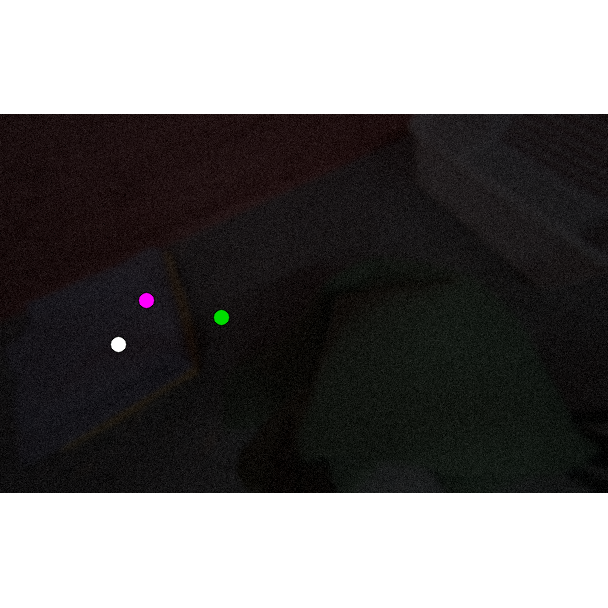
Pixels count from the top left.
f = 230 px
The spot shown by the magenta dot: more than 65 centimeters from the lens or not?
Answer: no
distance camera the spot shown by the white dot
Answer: approx. 29.7 centimeters
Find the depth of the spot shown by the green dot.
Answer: approx. 37.5 centimeters
